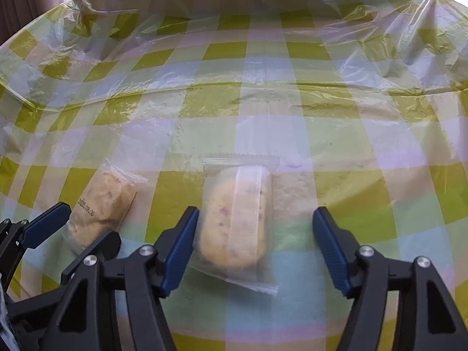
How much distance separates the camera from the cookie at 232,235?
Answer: ~9.8 cm
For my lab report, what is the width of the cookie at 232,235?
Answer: ~3.2 cm
